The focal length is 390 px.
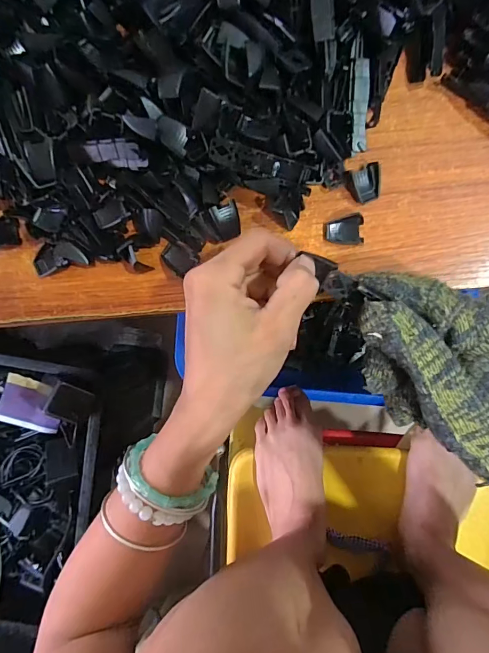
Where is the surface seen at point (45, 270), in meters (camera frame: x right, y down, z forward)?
(-0.135, -0.038, 0.275)

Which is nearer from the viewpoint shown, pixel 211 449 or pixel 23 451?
pixel 211 449

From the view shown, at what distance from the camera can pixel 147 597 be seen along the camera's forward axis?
25.9 centimetres

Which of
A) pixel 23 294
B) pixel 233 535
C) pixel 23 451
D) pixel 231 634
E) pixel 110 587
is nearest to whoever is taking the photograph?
pixel 231 634

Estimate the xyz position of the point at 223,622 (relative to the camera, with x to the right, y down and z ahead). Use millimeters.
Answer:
(-10, 143, 190)

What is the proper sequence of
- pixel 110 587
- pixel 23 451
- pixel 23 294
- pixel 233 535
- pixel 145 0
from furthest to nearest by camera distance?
pixel 23 451 → pixel 233 535 → pixel 23 294 → pixel 110 587 → pixel 145 0

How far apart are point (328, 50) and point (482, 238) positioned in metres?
0.144

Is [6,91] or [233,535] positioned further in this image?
[233,535]

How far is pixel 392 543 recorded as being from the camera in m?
0.457

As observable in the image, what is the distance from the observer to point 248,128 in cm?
23.6

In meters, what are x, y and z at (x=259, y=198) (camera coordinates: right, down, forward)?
(0.010, -0.084, 0.259)

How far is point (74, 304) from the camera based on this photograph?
277 mm

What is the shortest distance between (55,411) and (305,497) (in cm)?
34.2

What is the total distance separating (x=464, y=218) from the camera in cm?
24.4

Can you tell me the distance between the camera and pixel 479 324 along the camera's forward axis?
19.6cm

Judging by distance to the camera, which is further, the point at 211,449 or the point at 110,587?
the point at 110,587

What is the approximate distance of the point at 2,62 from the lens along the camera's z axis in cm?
23.4

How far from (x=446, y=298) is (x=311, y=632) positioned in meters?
0.200

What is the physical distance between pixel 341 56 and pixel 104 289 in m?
0.205

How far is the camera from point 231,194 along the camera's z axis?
0.861ft

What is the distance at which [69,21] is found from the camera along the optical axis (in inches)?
9.35

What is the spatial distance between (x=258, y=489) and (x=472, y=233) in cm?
34.9

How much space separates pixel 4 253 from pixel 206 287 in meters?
0.171
